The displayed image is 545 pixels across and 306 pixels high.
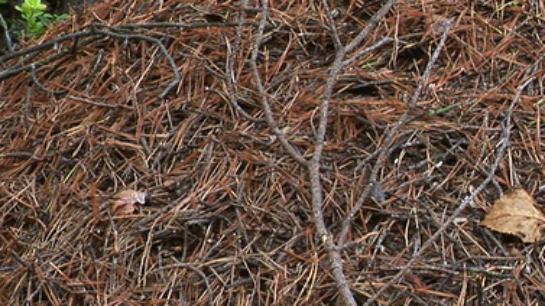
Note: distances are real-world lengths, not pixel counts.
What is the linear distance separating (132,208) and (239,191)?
0.28 metres

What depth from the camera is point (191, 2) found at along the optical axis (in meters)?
2.83

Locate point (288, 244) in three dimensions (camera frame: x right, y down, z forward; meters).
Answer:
(0.04, 0.22, 2.16)

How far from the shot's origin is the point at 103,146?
8.17 feet

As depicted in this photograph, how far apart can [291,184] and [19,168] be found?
0.82m

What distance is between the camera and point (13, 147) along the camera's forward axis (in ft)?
8.75

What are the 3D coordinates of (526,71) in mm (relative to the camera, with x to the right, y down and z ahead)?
(695, -223, 2457)

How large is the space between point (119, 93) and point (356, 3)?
28.7 inches

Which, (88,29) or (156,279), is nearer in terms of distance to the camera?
(156,279)

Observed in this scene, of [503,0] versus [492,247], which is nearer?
[492,247]

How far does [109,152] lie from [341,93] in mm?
648

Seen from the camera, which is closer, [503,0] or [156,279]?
[156,279]

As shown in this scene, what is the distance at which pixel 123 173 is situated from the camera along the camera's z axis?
7.96ft

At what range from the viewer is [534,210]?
85.0 inches

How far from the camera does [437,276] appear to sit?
6.75 ft

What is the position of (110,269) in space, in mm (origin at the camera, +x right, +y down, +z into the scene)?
(-389, 281, 2222)

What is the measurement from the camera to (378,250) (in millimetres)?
2113

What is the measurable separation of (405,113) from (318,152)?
26cm

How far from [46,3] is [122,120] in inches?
51.4

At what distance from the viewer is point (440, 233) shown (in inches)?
83.1

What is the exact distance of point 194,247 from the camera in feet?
7.34
